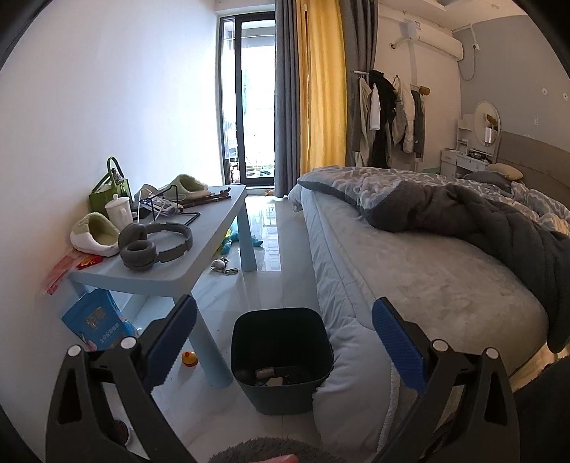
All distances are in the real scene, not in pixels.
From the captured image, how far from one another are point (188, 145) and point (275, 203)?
1015mm

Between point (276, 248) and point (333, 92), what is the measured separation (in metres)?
1.606

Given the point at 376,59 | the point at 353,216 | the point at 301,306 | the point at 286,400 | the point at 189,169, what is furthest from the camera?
the point at 376,59

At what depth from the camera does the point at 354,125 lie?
5.797 feet

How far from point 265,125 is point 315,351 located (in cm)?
232.6

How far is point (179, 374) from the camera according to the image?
1.947ft

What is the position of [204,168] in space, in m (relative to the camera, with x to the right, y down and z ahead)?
(-0.735, -0.579, 1.861)

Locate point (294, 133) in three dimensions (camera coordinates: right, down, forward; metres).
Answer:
(0.095, -0.944, 1.962)

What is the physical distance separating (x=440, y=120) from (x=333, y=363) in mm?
2813

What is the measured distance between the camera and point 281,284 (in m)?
1.072

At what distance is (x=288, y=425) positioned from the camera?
0.446 m

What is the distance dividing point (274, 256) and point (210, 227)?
0.733 m

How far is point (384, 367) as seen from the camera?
0.249 m

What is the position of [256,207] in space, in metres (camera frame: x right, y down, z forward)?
(-0.272, -0.227, 2.064)

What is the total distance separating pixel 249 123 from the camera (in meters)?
2.259

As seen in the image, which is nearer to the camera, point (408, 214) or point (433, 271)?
point (433, 271)

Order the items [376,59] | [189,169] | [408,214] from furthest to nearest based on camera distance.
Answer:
[376,59], [189,169], [408,214]

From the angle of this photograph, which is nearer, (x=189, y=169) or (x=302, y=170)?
(x=189, y=169)

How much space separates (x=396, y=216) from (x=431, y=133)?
2.304 meters

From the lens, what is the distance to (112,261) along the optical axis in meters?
0.433

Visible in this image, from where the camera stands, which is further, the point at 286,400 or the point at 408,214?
the point at 408,214

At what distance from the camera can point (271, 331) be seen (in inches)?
22.45

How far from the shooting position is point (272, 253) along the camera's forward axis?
133.1 cm
